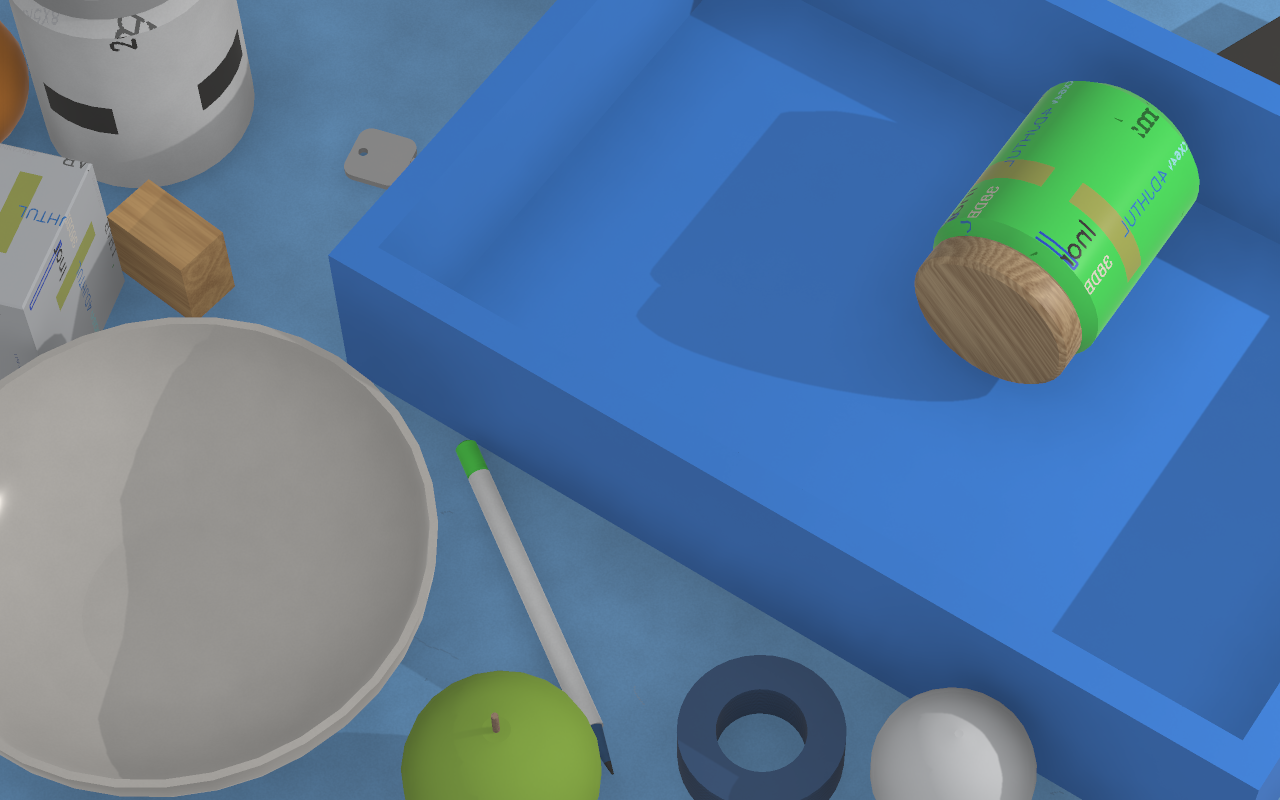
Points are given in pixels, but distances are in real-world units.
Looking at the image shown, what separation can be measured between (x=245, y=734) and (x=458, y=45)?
0.324 meters

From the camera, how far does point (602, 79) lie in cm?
121.2

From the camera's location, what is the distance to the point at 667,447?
1061mm

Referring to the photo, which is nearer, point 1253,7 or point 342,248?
point 342,248

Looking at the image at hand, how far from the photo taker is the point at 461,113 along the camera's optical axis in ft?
3.743

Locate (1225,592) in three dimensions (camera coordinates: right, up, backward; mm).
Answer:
(212, -70, -1108)

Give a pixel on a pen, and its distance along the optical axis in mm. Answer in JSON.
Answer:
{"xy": [530, 589], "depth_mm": 1108}

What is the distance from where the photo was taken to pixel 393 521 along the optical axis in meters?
1.105

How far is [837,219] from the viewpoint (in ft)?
3.938

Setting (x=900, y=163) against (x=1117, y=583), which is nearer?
(x=1117, y=583)

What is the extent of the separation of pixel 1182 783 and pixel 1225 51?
1.098 feet

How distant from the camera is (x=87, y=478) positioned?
3.713ft

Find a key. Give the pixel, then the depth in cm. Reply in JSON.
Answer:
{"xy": [379, 158], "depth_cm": 122.0}

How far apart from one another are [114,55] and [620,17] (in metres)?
0.198

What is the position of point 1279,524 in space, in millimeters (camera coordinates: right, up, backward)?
(235, -46, -1123)

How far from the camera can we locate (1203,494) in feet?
3.709

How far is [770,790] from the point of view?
41.40 inches

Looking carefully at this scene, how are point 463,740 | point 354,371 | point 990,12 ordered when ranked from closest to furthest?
1. point 463,740
2. point 354,371
3. point 990,12

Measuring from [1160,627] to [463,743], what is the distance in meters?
0.263
